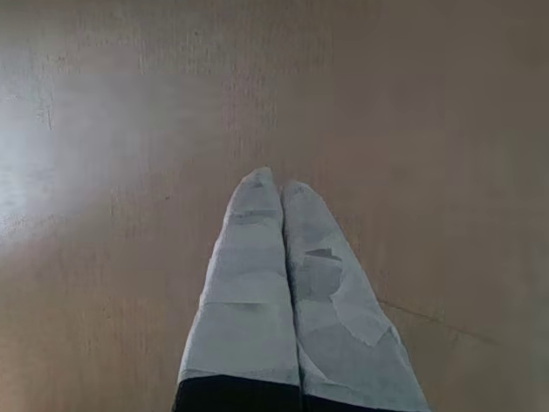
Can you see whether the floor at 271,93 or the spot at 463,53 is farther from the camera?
the floor at 271,93
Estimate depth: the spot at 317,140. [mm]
310 mm
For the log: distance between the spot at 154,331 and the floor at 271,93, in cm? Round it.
26 cm
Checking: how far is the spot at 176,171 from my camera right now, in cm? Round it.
38 cm
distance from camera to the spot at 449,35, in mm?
254 mm
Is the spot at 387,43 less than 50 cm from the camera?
yes
